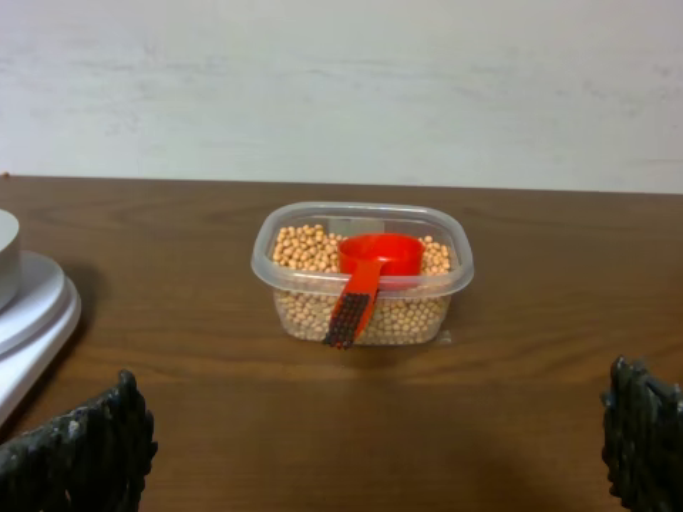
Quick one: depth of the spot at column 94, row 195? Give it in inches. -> 22.8 in
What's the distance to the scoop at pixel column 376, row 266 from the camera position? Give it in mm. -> 312 mm
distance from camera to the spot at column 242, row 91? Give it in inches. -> 21.9 in
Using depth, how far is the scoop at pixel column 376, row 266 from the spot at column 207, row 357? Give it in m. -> 0.141 m
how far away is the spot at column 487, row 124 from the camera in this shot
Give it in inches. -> 22.4 in
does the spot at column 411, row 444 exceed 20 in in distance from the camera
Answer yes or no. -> No
